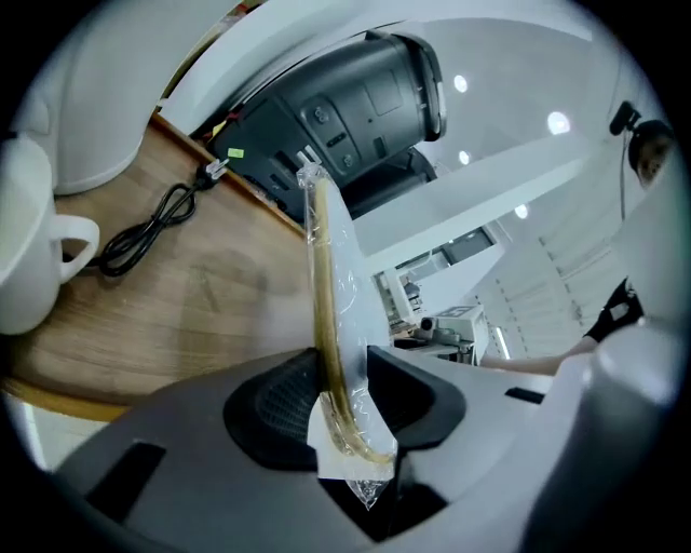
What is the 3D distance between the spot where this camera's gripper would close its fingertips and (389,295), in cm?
77.3

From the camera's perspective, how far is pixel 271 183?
62.3 centimetres

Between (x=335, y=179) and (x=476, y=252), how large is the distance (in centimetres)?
648.3

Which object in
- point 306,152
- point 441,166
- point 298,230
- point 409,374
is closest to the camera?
point 409,374

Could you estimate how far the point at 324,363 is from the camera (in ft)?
0.31

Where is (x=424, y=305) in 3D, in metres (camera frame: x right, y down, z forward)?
(2.708, 1.085, 5.059)

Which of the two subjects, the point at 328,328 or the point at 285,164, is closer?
the point at 328,328

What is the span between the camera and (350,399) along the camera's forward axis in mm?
91

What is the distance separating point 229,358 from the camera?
130mm

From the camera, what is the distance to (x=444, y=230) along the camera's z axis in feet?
2.15

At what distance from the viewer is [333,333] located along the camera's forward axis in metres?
0.10

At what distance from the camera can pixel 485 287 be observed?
360.2 centimetres

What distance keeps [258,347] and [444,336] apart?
0.24 m

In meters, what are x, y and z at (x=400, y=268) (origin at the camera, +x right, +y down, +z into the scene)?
(0.456, -0.036, 1.279)

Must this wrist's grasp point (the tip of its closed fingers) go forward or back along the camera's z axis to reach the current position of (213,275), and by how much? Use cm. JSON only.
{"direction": "forward", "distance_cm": 3.9}

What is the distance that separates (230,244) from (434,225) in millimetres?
701

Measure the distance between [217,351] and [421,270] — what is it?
6308 millimetres

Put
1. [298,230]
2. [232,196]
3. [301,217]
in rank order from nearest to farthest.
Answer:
[232,196]
[298,230]
[301,217]

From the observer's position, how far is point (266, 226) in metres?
0.25

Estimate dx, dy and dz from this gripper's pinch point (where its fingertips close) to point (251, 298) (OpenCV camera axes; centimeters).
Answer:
(-12.2, -2.1, 7.4)

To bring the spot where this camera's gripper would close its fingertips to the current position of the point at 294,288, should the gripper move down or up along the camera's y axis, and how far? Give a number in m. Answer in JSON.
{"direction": "up", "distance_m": 0.026}

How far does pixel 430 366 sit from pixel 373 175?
1.18 metres

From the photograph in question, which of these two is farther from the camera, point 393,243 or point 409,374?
point 393,243

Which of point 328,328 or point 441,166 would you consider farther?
point 441,166

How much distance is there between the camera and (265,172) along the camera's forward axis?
0.57 meters

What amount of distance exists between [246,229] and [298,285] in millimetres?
125

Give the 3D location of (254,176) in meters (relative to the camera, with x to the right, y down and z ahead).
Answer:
(-0.372, -0.400, 0.569)
